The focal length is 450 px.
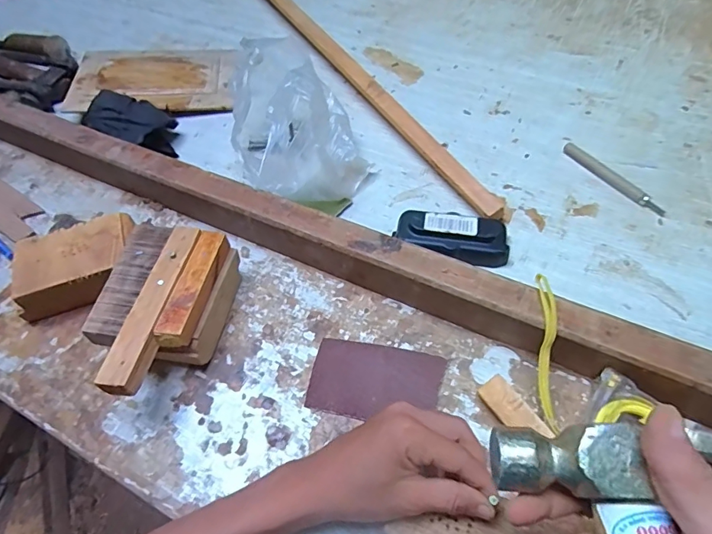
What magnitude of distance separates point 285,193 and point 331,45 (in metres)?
0.317

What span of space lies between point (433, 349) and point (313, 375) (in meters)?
0.105

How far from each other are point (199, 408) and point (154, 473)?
0.054 metres

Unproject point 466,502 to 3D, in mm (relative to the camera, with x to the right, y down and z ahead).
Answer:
(67, 144, 277)

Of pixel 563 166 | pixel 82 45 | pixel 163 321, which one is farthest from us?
pixel 82 45

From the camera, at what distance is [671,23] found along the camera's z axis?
0.726 m

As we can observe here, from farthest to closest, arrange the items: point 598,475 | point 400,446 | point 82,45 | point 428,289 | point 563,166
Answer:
1. point 82,45
2. point 563,166
3. point 428,289
4. point 400,446
5. point 598,475

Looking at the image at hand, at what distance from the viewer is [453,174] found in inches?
19.04

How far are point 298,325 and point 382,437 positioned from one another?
15.1 cm

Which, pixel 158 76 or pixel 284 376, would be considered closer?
pixel 284 376

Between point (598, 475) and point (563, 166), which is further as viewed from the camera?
point (563, 166)

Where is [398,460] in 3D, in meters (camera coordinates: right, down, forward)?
(0.025, 0.117, 0.273)

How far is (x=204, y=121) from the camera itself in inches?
23.18

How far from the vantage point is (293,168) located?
439 millimetres

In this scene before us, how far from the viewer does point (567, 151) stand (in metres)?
0.539

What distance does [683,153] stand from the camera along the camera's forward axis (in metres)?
0.534

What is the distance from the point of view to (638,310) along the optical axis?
1.341ft

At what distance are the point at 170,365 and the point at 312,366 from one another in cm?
12.4

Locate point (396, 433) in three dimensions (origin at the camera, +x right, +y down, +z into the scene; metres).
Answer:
(0.025, 0.102, 0.278)

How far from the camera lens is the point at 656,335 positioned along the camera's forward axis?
0.340 metres

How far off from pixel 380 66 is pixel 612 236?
402 mm

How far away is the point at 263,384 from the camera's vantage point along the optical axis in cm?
37.1

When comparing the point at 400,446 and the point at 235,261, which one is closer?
the point at 400,446
